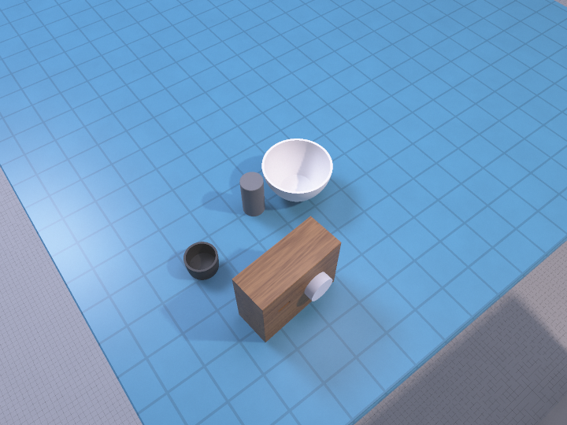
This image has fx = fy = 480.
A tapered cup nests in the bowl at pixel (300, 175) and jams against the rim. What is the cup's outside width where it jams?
3.5 inches
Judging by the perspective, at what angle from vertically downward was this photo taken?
34°
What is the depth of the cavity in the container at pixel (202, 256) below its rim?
0.9 inches
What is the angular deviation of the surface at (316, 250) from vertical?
90°
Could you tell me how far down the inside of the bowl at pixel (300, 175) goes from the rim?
1.9 inches
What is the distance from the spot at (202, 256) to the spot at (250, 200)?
3.8 inches
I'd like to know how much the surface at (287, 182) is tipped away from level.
1°
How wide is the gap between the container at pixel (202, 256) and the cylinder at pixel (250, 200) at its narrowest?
2.9 inches
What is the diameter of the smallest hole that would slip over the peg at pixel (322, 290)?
1.3 inches
